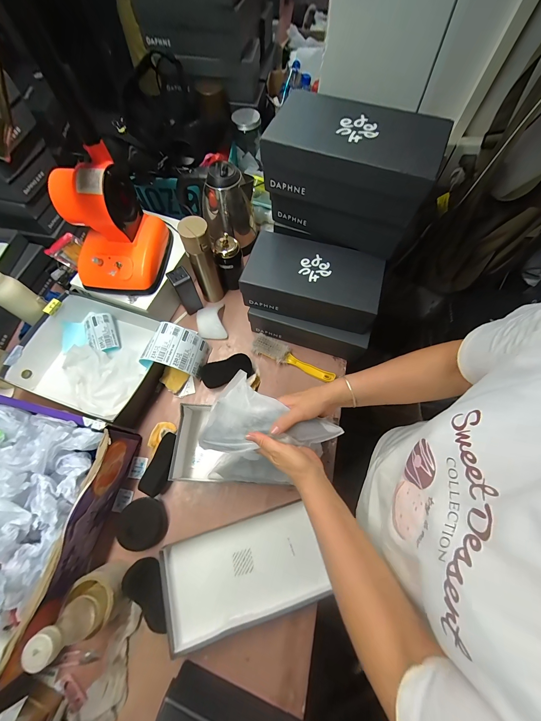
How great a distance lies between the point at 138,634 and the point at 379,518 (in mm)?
507

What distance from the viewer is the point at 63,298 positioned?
66.3cm

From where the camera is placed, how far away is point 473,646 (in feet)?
0.599

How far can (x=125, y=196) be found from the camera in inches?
22.14

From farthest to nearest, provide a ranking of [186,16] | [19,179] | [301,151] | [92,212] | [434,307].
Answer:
[434,307] → [186,16] → [19,179] → [92,212] → [301,151]

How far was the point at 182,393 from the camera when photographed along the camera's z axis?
0.655 metres

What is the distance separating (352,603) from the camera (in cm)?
28.6

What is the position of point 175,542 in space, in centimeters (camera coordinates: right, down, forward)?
(-18.8, 36.1, 51.7)

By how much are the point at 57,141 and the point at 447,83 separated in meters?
1.100

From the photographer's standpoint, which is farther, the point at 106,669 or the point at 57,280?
the point at 57,280

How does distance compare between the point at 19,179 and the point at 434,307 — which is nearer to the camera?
the point at 19,179

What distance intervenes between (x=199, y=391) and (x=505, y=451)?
1.914 feet

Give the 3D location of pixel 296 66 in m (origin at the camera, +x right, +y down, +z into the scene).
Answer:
(0.087, -0.977, 0.866)

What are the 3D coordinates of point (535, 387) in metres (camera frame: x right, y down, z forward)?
(0.219, 0.022, 0.215)

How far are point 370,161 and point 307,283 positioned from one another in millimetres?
254

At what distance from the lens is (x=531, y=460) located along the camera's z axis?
195 millimetres

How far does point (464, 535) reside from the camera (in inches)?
8.69

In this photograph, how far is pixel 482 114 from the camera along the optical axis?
0.523m

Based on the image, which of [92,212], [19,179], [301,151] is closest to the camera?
[301,151]

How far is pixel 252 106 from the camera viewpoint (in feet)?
2.666

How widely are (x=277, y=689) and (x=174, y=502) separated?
366 mm

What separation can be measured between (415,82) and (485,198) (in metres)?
0.277

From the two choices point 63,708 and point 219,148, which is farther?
point 219,148
